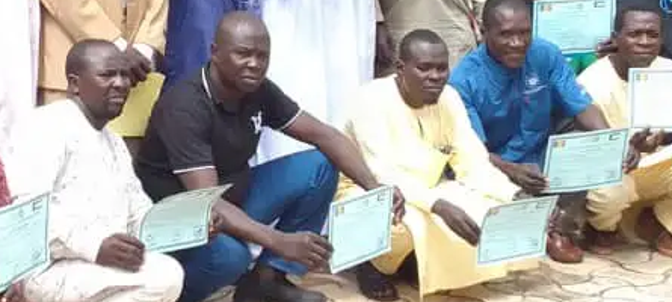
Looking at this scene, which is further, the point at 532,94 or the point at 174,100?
the point at 532,94

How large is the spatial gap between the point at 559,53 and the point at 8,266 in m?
3.05

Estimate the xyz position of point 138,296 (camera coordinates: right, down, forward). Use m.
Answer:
(-0.63, 0.47, 4.16)

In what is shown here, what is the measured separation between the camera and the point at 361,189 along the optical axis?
5.23m

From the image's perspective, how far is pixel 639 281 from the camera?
5.63m

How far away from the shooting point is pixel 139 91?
494 centimetres

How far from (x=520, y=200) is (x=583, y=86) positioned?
1.12m

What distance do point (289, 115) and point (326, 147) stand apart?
192 mm

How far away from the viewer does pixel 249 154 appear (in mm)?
5048

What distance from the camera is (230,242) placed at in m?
4.81

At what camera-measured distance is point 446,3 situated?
6024 millimetres

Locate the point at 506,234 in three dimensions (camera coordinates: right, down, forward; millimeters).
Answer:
(652, 322, 5182)

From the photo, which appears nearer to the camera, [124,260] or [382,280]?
[124,260]

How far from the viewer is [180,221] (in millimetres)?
4299

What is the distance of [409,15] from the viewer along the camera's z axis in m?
6.02

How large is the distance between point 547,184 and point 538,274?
47cm

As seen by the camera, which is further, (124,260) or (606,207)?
(606,207)

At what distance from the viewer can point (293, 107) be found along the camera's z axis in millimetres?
5060

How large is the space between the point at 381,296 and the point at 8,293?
1931mm

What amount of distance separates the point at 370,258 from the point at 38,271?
1537mm

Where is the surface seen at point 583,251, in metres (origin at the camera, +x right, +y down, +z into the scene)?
(1.10, 0.45, 6.08)
